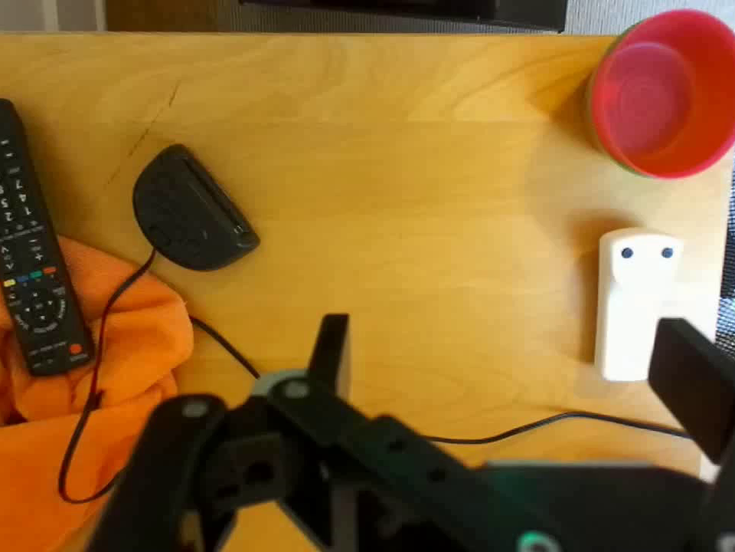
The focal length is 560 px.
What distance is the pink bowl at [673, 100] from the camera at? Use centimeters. ~44.3 cm
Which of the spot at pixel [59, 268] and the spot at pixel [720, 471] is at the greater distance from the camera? the spot at pixel [59, 268]
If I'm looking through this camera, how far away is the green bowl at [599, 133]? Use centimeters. ~42.5 cm
